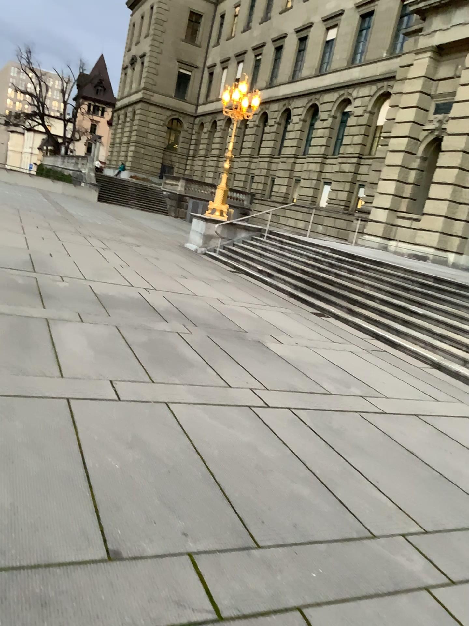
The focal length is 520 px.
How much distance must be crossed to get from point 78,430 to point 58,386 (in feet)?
2.30

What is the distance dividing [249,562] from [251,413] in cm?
189

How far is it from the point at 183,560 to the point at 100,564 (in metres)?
0.37

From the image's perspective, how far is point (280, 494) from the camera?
311 centimetres

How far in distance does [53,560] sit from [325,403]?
10.5ft

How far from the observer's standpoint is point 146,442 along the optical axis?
3.35m

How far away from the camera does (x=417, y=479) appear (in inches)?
148

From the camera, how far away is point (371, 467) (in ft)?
12.4

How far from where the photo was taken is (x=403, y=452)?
4.20 meters

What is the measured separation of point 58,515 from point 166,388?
197 cm

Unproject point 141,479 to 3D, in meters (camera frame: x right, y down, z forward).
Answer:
(-0.52, 0.97, 2.91)

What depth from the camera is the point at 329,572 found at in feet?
8.20

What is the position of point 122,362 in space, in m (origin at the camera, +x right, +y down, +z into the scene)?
(-1.02, 0.51, 4.73)

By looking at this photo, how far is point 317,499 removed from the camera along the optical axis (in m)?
3.15

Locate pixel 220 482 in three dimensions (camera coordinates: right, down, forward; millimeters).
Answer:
(-82, 1041, 3078)

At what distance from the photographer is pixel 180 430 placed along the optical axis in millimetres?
3662

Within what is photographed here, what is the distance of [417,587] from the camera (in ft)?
8.30
